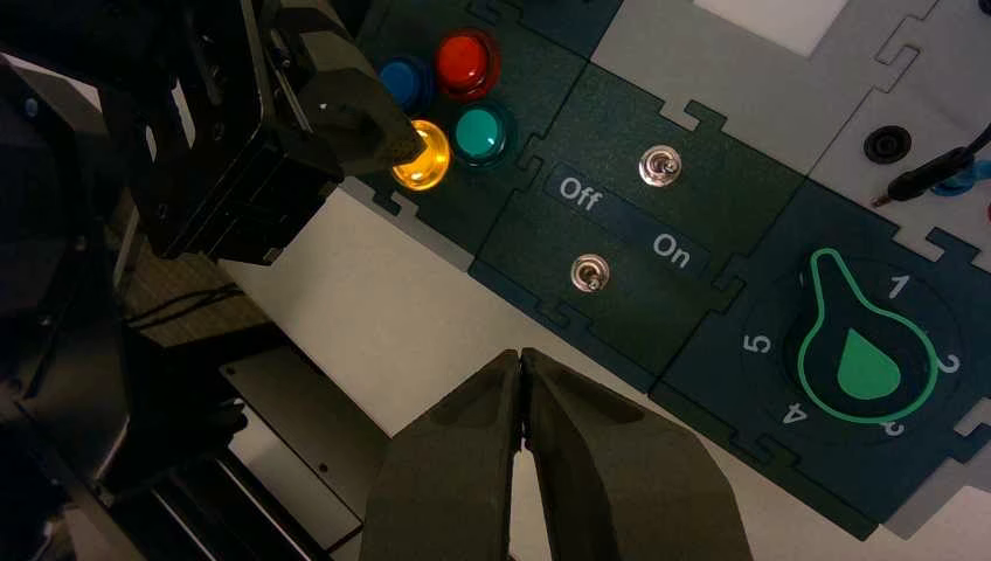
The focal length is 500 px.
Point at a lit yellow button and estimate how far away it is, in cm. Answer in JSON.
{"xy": [428, 161], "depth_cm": 23.1}
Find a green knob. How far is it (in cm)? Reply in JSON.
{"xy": [863, 352], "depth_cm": 17.2}
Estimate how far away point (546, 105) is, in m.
0.22
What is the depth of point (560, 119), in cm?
21.6
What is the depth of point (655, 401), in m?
0.22
